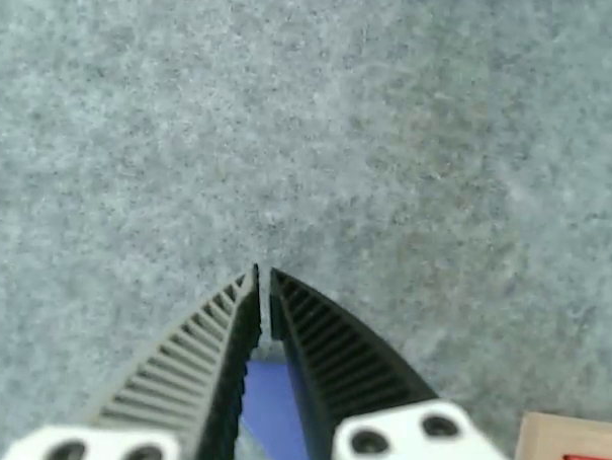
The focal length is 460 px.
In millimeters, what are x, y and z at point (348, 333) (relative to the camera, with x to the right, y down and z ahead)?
(9, 23, 100)

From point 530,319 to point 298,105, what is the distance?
0.107 m

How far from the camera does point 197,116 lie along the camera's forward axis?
0.146 metres

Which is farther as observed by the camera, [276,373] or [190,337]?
[276,373]

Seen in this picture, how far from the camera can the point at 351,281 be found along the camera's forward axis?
5.91 inches

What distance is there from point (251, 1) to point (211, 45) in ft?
0.063

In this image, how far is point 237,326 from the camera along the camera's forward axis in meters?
0.102

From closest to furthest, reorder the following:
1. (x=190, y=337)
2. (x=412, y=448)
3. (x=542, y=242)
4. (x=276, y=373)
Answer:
(x=412, y=448) → (x=190, y=337) → (x=276, y=373) → (x=542, y=242)

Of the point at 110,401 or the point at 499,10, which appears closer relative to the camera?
the point at 110,401

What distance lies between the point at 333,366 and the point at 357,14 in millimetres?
116

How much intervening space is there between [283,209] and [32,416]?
101mm

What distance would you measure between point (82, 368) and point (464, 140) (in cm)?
14.4

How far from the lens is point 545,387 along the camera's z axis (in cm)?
15.7

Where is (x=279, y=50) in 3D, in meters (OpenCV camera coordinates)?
(-0.009, -0.058, 0.148)

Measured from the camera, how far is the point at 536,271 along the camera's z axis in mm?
157

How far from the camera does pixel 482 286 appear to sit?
0.155 meters

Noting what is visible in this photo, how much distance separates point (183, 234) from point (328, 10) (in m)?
0.087

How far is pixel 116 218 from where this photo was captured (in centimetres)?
14.2

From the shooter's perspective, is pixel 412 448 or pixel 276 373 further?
pixel 276 373

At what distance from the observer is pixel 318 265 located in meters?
0.149

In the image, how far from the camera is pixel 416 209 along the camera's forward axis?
0.503ft

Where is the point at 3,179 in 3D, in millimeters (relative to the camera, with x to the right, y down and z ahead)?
(-92, -15, 139)

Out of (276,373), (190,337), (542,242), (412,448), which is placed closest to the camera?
(412,448)
